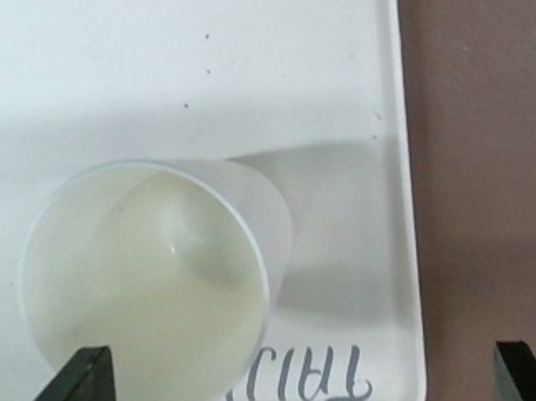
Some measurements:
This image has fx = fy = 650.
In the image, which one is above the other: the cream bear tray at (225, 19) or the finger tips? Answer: The cream bear tray at (225, 19).
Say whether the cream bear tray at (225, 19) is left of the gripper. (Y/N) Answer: Y.
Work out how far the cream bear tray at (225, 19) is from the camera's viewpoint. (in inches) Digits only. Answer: 10.3
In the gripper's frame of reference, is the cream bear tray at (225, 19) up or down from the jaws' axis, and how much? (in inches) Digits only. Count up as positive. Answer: 3.5
